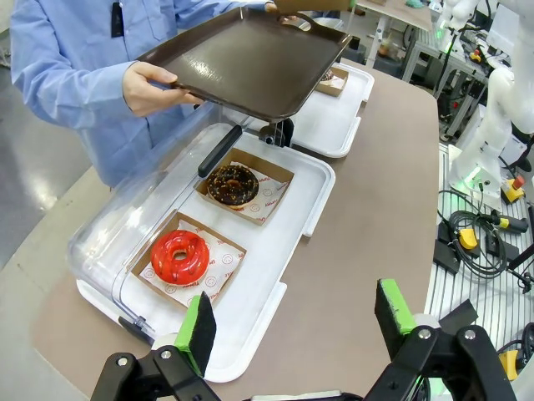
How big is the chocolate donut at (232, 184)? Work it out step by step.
Real size ≈ 9.1 cm
Edges: (208, 186), (258, 186)
Size in pixels = 258 - 208 = 50 px
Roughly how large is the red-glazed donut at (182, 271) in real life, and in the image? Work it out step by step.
Real size ≈ 8.9 cm
Edges: (151, 257), (209, 257)
Size in pixels = 209 - 151 = 58 px
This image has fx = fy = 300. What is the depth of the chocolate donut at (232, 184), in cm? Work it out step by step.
Depth = focal length * real size / size in pixels = 300 * 9.1 / 50 = 54.6 cm
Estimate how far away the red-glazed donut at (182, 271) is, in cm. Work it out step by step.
Depth = focal length * real size / size in pixels = 300 * 8.9 / 58 = 46.0 cm
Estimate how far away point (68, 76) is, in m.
0.38
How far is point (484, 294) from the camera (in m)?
0.65
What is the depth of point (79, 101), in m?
0.39
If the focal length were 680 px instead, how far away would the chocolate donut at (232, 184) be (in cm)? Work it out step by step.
Depth = focal length * real size / size in pixels = 680 * 9.1 / 50 = 123.8 cm
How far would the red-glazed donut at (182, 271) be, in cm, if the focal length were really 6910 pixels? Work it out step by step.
Depth = focal length * real size / size in pixels = 6910 * 8.9 / 58 = 1060.3 cm
